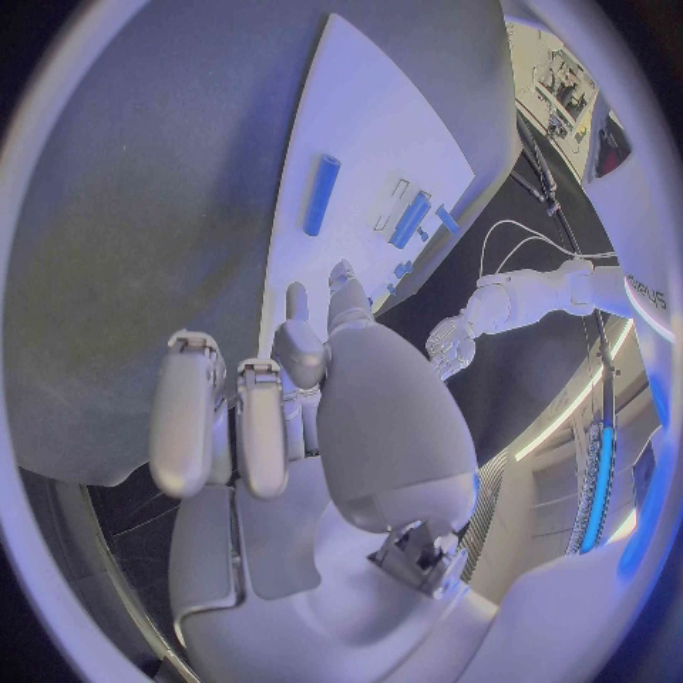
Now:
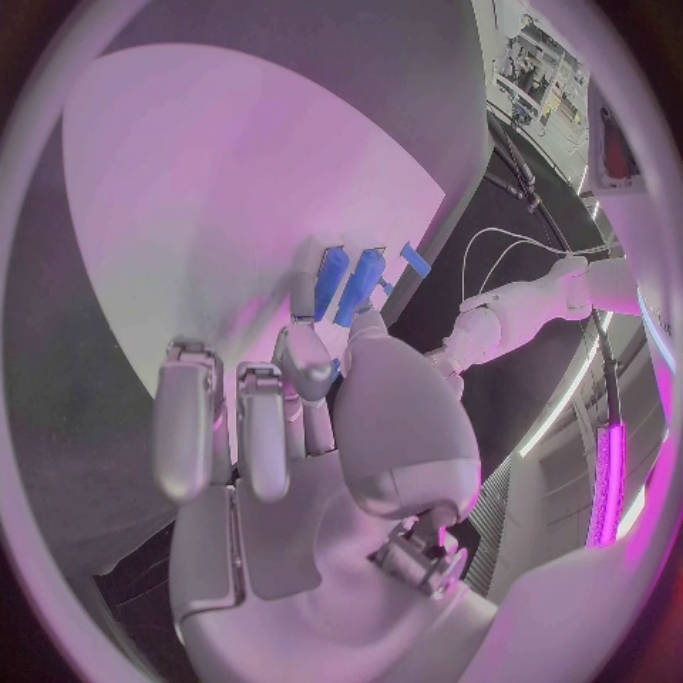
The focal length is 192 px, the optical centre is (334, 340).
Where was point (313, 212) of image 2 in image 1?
[399, 153]
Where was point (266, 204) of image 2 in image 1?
[382, 136]
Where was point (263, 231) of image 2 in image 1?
[376, 151]
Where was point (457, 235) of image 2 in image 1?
[481, 221]
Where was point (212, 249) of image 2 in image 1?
[354, 146]
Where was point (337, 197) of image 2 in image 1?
[412, 149]
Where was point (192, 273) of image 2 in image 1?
[341, 154]
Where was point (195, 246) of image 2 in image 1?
[349, 139]
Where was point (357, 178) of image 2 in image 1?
[423, 142]
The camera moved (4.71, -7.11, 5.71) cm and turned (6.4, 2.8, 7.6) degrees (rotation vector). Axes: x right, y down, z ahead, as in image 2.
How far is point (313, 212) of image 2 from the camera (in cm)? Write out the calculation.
Same point in image 1: (399, 153)
Lens distortion: too large to triangulate
Depth ≈ 10.1 cm
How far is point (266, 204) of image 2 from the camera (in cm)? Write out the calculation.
Same point in image 1: (382, 136)
Lens distortion: too large to triangulate
Depth ≈ 7.7 cm
